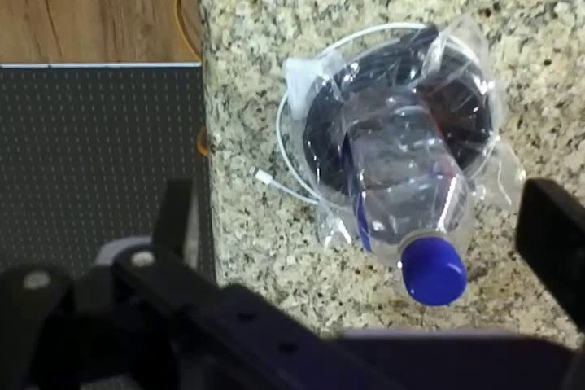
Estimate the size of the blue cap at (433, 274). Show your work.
Actual size ≈ 3.4 cm
Edge pixels: (426, 237), (440, 306)
Size in pixels = √((440 − 426)² + (306 − 237)²) = 70 px
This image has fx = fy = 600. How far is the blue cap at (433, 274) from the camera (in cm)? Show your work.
Distance = focal length × actual size ÷ size in pixels = 600 × 3.4 ÷ 70 = 29.1 cm
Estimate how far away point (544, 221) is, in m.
0.148
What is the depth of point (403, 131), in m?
0.369
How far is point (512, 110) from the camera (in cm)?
44.2
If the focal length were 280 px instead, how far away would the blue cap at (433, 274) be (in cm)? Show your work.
Distance = focal length × actual size ÷ size in pixels = 280 × 3.4 ÷ 70 = 13.6 cm
